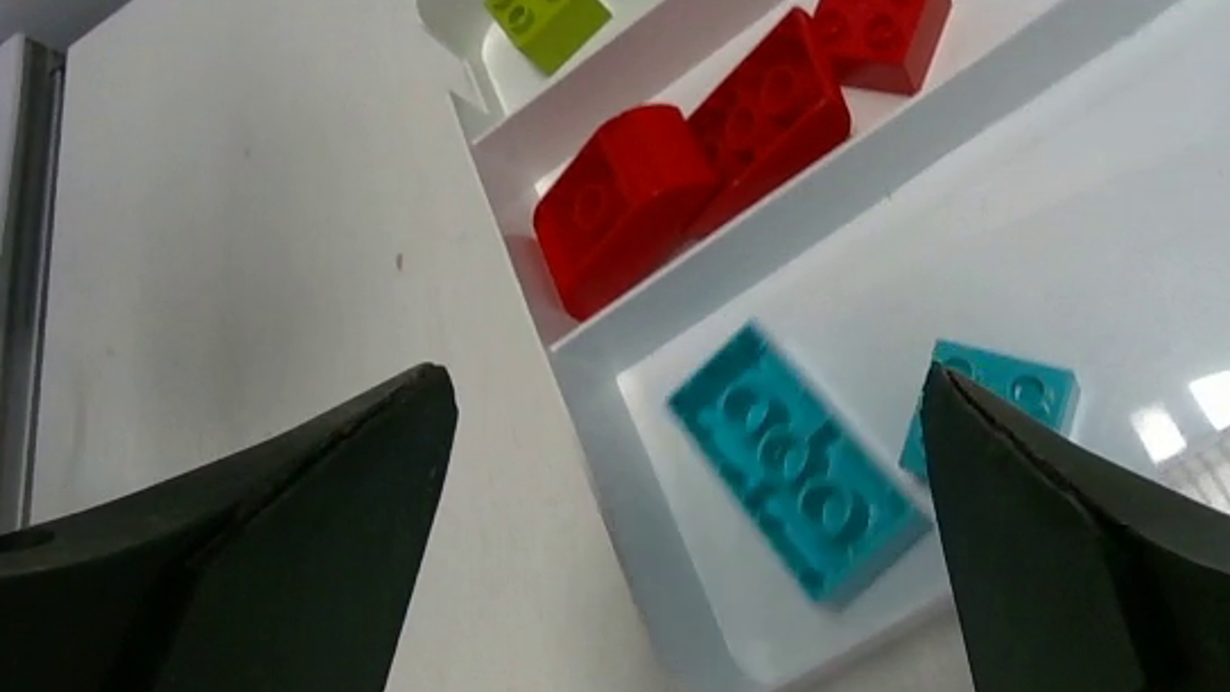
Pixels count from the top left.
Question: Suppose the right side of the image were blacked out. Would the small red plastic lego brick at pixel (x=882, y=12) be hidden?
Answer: yes

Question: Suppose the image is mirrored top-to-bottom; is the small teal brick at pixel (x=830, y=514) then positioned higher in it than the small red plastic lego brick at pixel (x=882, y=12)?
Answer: yes

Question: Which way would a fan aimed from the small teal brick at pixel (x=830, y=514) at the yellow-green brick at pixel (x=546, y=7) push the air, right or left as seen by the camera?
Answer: left

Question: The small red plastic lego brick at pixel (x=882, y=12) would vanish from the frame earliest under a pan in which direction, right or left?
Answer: left

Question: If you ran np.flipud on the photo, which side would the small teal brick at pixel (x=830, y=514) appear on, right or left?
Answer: right

